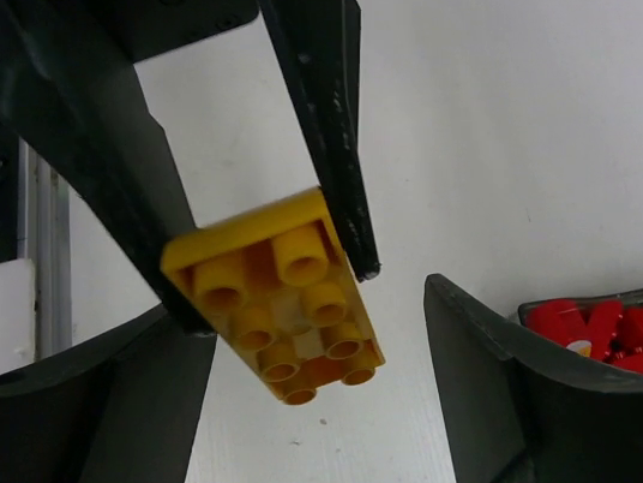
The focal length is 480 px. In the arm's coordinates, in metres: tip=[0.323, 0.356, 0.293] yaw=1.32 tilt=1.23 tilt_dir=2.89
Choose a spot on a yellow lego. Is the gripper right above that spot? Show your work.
Yellow lego: at (265, 273)
Spot straight below the gripper: (321, 287)
Error right in the picture ≈ -0.008 m
Error up in the picture ≈ -0.010 m, ignoring height (the point only appears above the landing spot because of the viewpoint)
Picture right, in the arm's axes = (cos(yaw), sin(yaw)) = (cos(1.32), sin(1.32)) = (0.248, 0.969)
Picture up, in the arm's axes = (-sin(yaw), cos(yaw)) = (-0.969, 0.248)
Move = error right × picture right + error up × picture up = -0.008 × (0.248, 0.969) + (-0.010) × (-0.969, 0.248) = (0.008, -0.010) m
Target = tip + move = (0.323, 0.356) + (0.008, -0.010) = (0.331, 0.346) m
Length of the move = √(0.008² + (-0.010)²) = 0.013 m
Lined up (within 0.02 m)? 0.013 < 0.02, so yes
